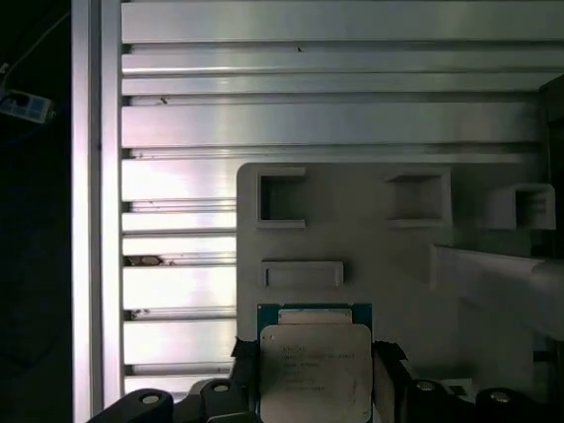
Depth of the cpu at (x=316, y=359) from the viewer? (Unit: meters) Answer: 0.148 meters.
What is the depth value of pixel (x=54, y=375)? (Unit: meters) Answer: 1.098 meters.
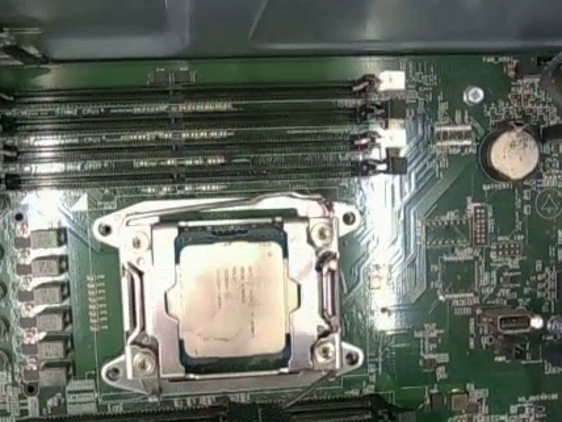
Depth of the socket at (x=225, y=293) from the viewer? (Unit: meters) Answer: 0.195 meters.
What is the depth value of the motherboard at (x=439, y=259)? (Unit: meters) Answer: 0.220 meters.
